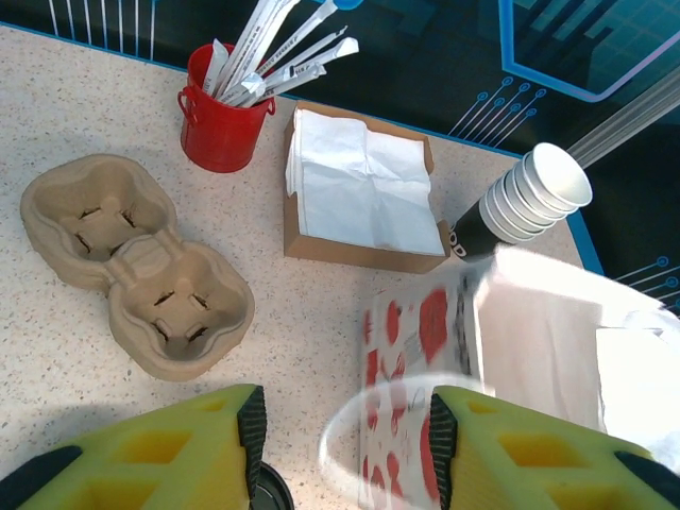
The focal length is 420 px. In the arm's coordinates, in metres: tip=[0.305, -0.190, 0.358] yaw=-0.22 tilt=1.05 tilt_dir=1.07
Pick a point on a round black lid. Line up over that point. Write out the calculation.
Round black lid: at (272, 494)
Going straight down, the gripper lands at: (180, 461)
Offset right in the picture ≈ 0.052 m
Offset up in the picture ≈ -0.022 m
Picture right, in the arm's axes = (cos(yaw), sin(yaw)) = (cos(-0.22), sin(-0.22)) = (0.976, -0.218)
Picture up, in the arm's axes = (-sin(yaw), cos(yaw)) = (0.218, 0.976)
Move = offset right × picture right + offset up × picture up = 0.052 × (0.976, -0.218) + (-0.022) × (0.218, 0.976) = (0.046, -0.033) m
New position = tip + move = (0.305, -0.190) + (0.046, -0.033) = (0.351, -0.223) m
Length of the move = √(0.046² + (-0.033)²) = 0.057 m
Lined up to begin with (within 0.02 m)? 0.057 ≥ 0.02, so no
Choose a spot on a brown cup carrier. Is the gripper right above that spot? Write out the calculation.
Brown cup carrier: at (100, 220)
Going straight down, the gripper lands at: (180, 461)
Offset right in the picture ≈ -0.116 m
Offset up in the picture ≈ 0.199 m
Picture right, in the arm's axes = (cos(yaw), sin(yaw)) = (cos(-0.22), sin(-0.22)) = (0.976, -0.218)
Picture up, in the arm's axes = (-sin(yaw), cos(yaw)) = (0.218, 0.976)
Move = offset right × picture right + offset up × picture up = -0.116 × (0.976, -0.218) + 0.199 × (0.218, 0.976) = (-0.070, 0.220) m
New position = tip + move = (0.305, -0.190) + (-0.070, 0.220) = (0.235, 0.030) m
Length of the move = √((-0.070)² + 0.220²) = 0.231 m
Lined up (within 0.02 m)? 0.231 ≥ 0.02, so no
